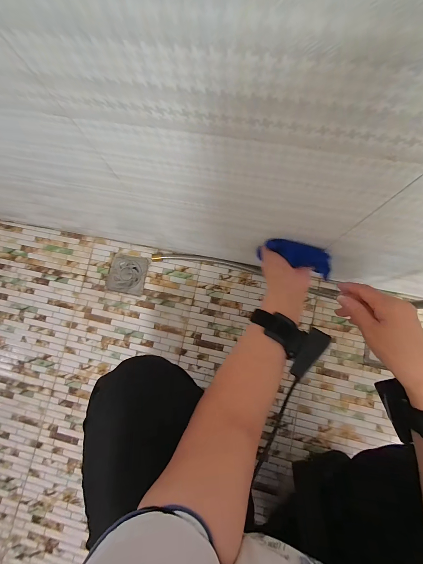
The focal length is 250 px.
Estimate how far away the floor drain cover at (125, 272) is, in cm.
66.6
